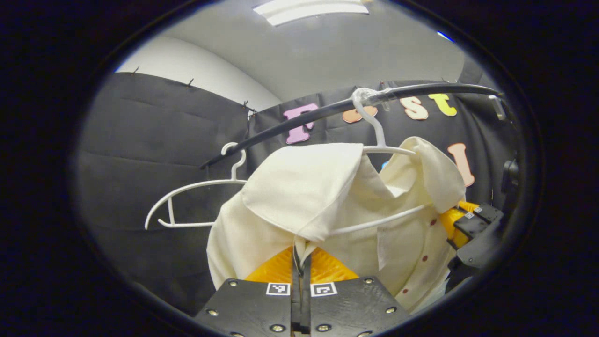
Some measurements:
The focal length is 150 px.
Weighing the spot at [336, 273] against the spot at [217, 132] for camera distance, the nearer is the spot at [336, 273].
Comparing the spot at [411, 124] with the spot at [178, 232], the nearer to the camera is the spot at [178, 232].
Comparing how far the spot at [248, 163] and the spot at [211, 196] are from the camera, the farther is the spot at [248, 163].
